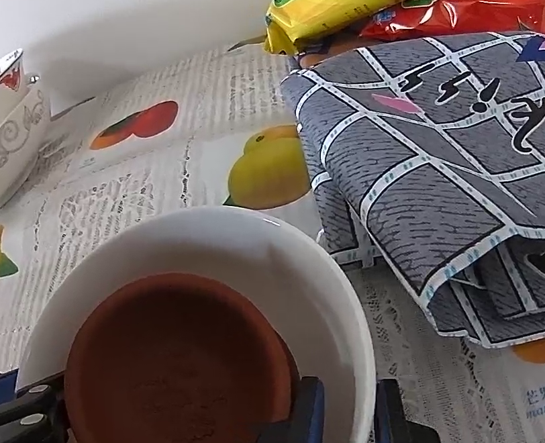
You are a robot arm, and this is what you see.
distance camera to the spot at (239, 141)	26.4 cm
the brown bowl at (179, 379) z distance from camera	12.7 cm
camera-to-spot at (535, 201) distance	14.3 cm
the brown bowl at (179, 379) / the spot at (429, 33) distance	29.3 cm
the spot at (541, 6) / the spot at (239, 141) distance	23.3 cm
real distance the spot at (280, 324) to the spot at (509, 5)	27.5 cm
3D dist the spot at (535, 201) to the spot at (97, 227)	25.0 cm
